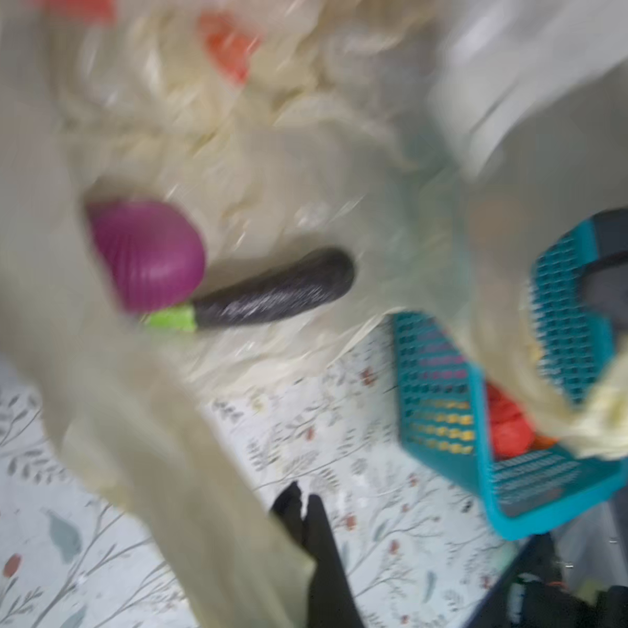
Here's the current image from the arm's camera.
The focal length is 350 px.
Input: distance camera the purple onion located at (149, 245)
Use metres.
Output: 0.170 metres
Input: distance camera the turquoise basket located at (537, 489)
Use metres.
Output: 0.301 metres
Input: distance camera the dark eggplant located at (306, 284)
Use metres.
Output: 0.231 metres
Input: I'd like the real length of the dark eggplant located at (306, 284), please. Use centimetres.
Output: 11.8 centimetres
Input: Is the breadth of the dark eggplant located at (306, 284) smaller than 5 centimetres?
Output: yes
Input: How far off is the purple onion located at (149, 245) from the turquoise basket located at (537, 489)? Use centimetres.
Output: 34.9 centimetres
